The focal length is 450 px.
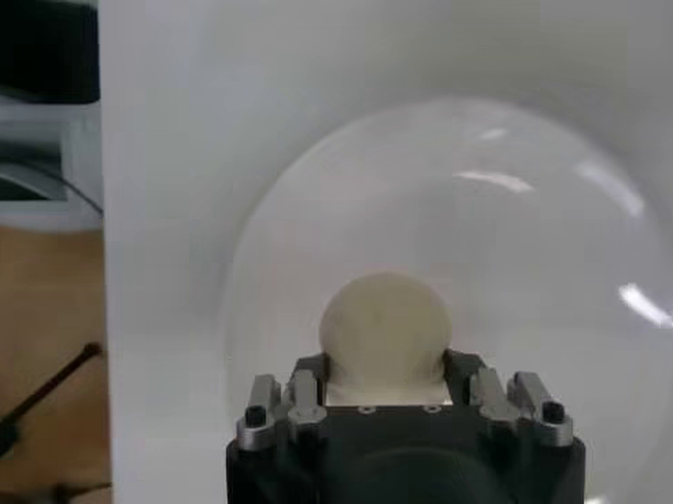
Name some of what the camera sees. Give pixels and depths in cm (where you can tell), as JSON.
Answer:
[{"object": "baozi", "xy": [383, 328]}, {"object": "plate", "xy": [543, 206], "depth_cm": 30.4}]

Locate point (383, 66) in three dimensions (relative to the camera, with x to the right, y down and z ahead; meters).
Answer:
(0.033, -0.129, 0.314)

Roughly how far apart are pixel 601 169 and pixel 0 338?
3.966 feet

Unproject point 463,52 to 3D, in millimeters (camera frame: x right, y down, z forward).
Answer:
(90, -140, 312)

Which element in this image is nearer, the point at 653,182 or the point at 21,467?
the point at 653,182

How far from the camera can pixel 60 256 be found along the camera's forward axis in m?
1.027

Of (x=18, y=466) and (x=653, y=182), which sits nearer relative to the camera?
(x=653, y=182)

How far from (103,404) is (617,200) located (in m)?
1.090

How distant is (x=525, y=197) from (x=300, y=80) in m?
0.175

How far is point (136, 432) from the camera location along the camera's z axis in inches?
12.67

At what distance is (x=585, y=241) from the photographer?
304 mm

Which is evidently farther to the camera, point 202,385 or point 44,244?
point 44,244

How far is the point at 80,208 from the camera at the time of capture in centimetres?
82.5

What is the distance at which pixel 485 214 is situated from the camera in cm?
30.6

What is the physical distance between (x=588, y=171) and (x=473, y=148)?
0.080 m

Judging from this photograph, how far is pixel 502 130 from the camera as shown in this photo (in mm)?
293

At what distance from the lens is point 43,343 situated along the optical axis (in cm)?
103.5

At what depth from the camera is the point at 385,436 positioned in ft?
0.478
